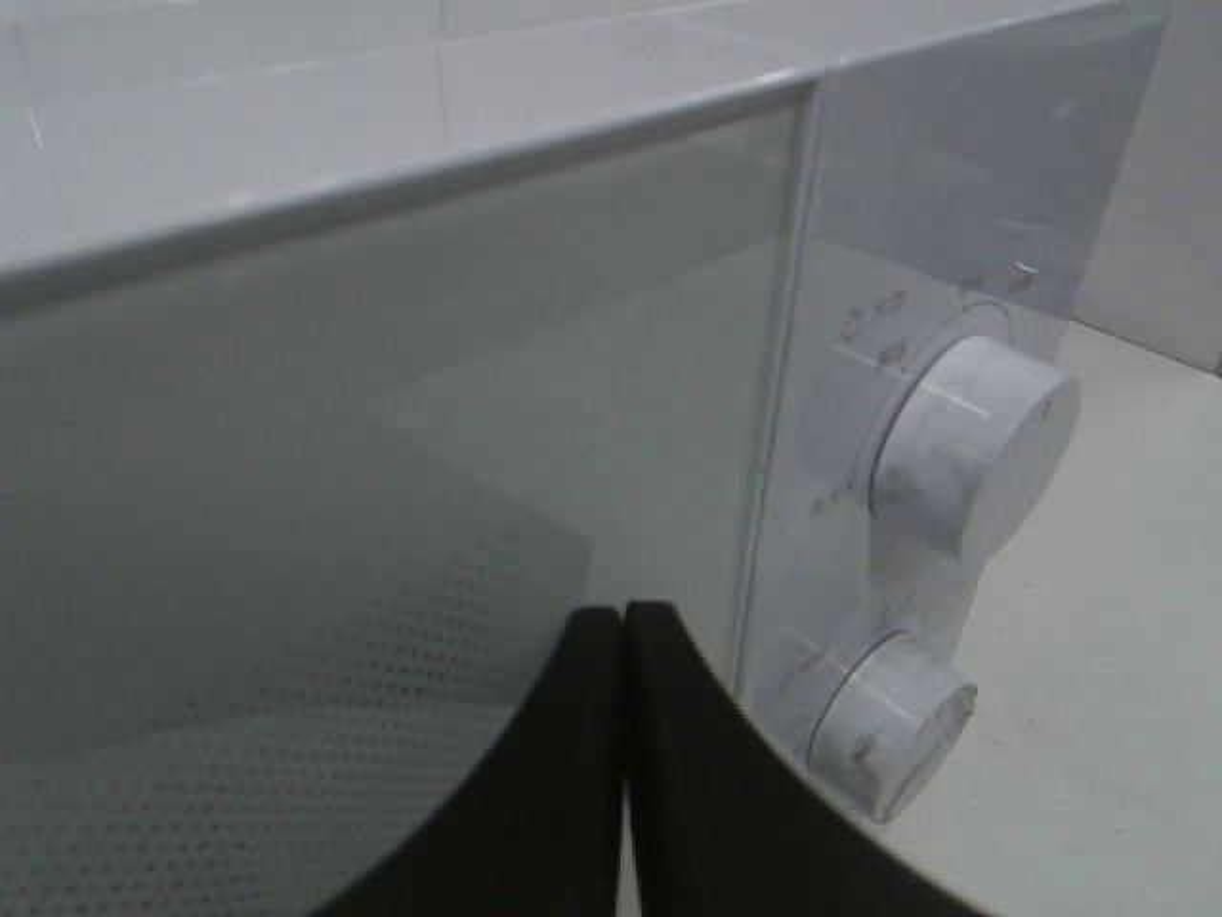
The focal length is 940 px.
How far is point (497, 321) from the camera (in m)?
0.092
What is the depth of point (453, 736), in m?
0.112
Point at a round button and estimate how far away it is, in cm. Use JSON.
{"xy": [974, 447], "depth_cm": 15.2}
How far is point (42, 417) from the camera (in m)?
0.069
